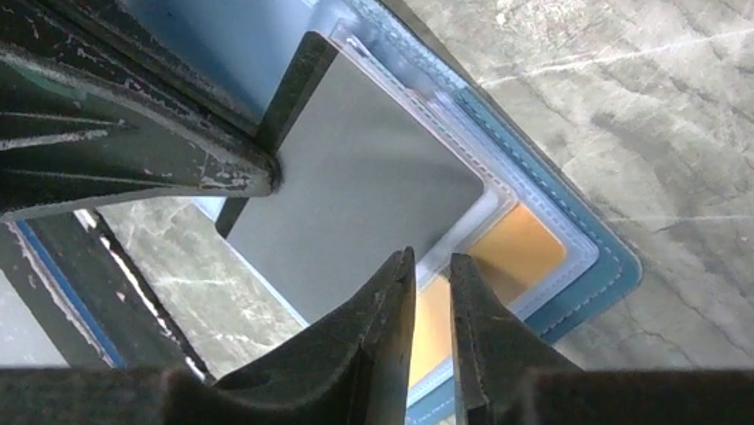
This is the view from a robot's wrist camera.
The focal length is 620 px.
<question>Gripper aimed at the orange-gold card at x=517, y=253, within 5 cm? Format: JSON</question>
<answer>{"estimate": true}</answer>
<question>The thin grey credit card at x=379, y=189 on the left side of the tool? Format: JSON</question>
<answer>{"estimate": true}</answer>
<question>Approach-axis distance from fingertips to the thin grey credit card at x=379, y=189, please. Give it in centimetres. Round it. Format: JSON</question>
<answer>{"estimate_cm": 2}</answer>
